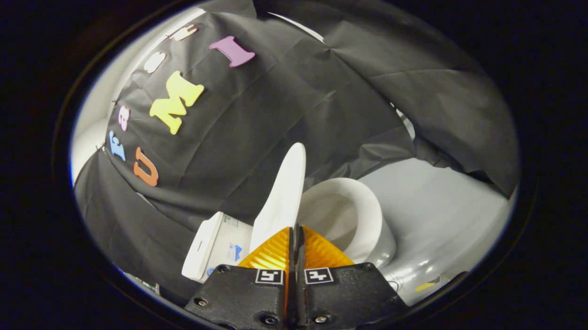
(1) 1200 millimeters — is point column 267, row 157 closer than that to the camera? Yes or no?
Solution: Yes
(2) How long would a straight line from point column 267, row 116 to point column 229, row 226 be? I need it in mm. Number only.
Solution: 687
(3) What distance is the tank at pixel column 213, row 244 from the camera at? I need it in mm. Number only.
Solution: 384
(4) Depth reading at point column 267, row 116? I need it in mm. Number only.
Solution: 825
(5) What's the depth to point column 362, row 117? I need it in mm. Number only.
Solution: 776
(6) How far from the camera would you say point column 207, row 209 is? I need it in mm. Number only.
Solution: 1061
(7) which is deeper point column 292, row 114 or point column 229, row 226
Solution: point column 292, row 114
